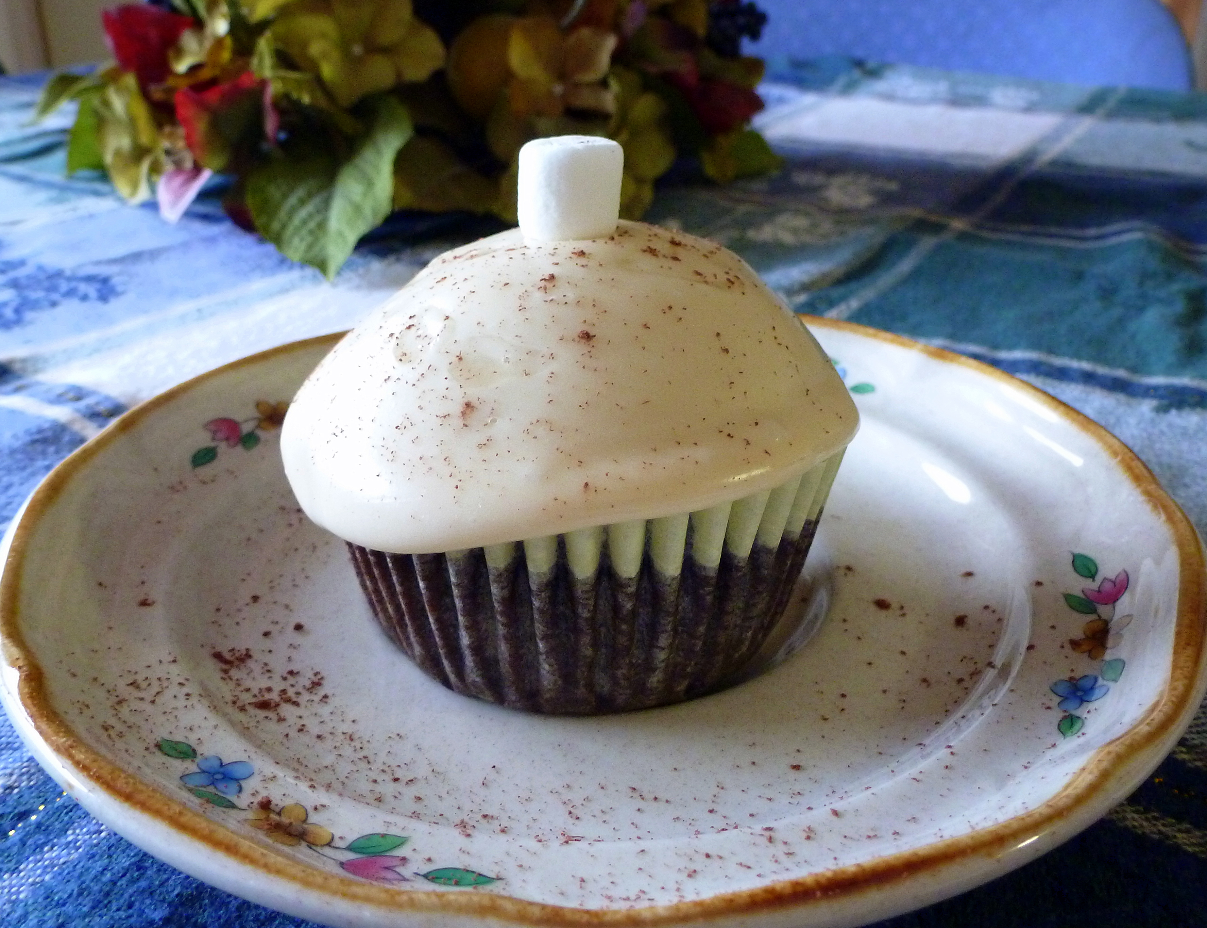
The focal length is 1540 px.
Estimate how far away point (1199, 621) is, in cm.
18.9
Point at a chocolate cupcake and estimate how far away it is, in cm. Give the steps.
Pixel: (576, 451)
Endpoints: (368, 591), (788, 311)
Span in pixels = sqrt((788 - 368)^2 + (591 - 311)^2) = 505 px
Real span: about 6.6 cm
Distance from the camera = focal length * real span / span in pixels = 1540 * 6.6 / 505 = 20.1 cm
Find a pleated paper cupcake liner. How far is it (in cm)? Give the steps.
Pixel: (602, 604)
Endpoints: (396, 640), (801, 564)
Span in pixels = sqrt((801 - 396)^2 + (640 - 564)^2) = 412 px
Real span: about 5.5 cm
Distance from the camera = focal length * real span / span in pixels = 1540 * 5.5 / 412 = 20.6 cm
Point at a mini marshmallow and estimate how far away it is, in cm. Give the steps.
Pixel: (570, 188)
Endpoints: (524, 238), (611, 140)
Span in pixels = sqrt((611 - 524)^2 + (238 - 140)^2) = 131 px
Real span: about 1.8 cm
Distance from the camera = focal length * real span / span in pixels = 1540 * 1.8 / 131 = 21.2 cm
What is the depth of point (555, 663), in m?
0.207
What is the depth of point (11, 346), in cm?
31.6
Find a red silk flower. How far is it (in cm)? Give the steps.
Pixel: (209, 107)
Endpoints: (188, 149), (255, 75)
Span in pixels = sqrt((255 - 188)^2 + (149 - 75)^2) = 100 px
Real span: about 2.1 cm
Distance from the camera = focal length * real span / span in pixels = 1540 * 2.1 / 100 = 32.3 cm
